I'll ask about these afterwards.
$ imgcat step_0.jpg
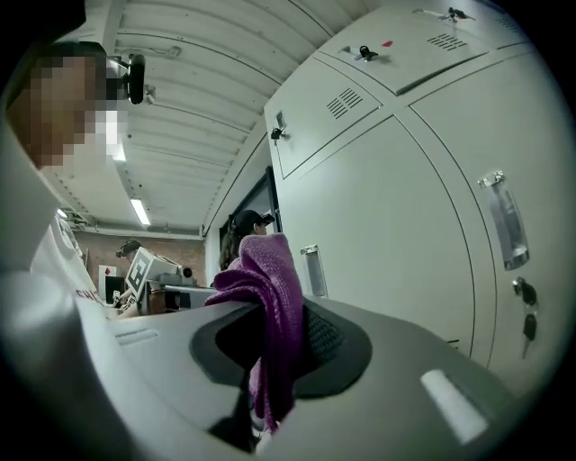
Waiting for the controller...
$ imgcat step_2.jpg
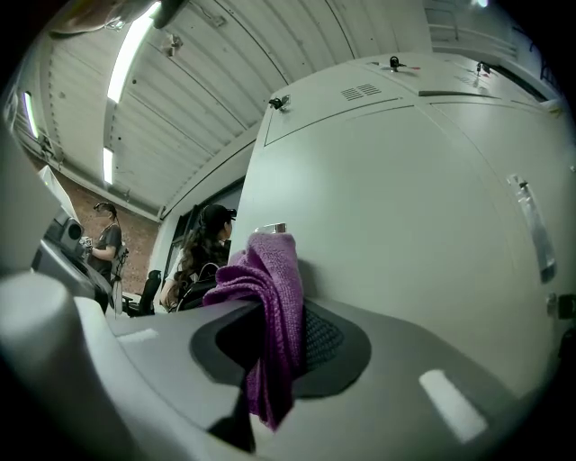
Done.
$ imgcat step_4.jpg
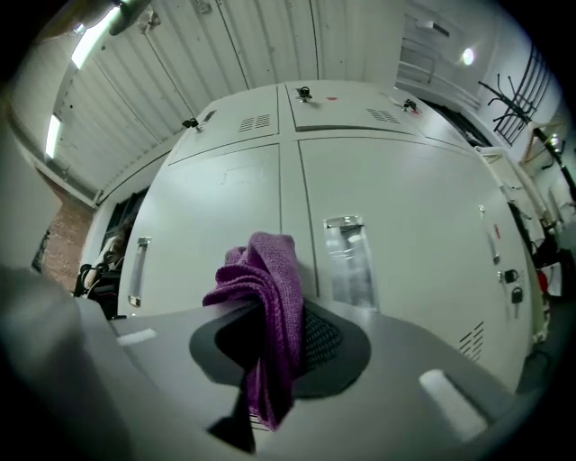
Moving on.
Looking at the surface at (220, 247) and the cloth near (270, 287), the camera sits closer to the cloth near (270, 287).
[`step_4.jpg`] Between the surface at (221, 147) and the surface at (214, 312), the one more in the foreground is the surface at (214, 312).
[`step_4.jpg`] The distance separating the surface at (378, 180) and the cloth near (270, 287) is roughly 18 centimeters.
